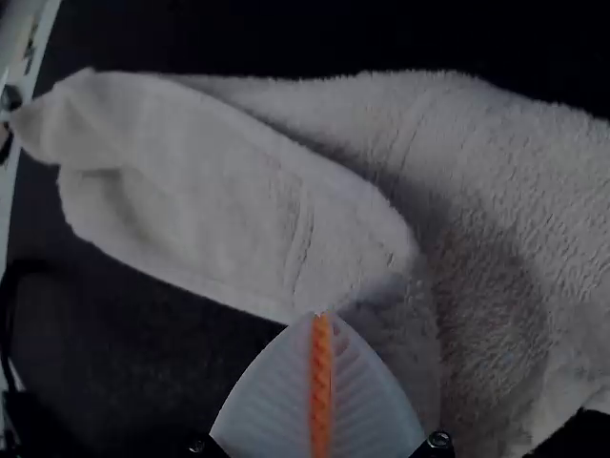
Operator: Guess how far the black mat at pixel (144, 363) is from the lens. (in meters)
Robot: 0.285 m.
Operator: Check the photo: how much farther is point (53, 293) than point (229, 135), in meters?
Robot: 0.196 m.
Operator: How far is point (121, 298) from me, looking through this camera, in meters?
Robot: 0.308 m.
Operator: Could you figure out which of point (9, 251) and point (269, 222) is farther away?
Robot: Point (9, 251).
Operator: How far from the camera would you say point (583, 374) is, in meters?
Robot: 0.117 m.
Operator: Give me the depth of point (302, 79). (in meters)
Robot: 0.206 m.
